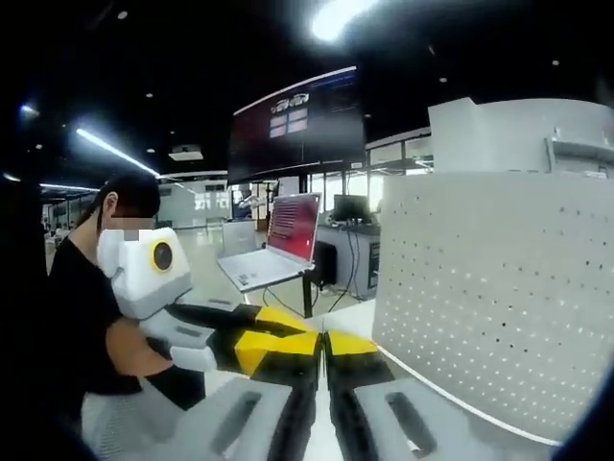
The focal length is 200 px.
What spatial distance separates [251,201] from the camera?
4.706 meters

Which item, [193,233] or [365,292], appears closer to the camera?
[365,292]

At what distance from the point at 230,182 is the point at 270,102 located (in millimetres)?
386

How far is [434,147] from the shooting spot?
91.09 inches

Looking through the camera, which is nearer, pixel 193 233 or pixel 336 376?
pixel 336 376

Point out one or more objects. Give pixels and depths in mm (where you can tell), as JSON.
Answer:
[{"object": "panel", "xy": [499, 307]}, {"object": "large dark screen", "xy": [297, 120], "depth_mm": 591}, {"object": "open laptop", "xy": [283, 240], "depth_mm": 803}, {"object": "person", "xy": [91, 317]}]

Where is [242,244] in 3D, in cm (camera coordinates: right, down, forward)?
(-161.4, 19.3, 407.4)

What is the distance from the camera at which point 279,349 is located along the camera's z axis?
0.262 ft

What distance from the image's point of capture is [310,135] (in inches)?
22.63

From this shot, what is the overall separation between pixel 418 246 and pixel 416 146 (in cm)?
375.1

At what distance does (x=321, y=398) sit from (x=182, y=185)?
247.36 inches

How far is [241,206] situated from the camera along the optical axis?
4.685 m

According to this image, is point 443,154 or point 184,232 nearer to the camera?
point 443,154

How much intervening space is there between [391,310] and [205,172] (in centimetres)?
605.6

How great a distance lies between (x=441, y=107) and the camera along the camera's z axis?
2039mm

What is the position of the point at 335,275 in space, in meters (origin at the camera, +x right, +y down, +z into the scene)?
(0.226, 0.538, 2.697)

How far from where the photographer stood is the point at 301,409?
4.5 centimetres

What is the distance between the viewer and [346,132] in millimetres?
513
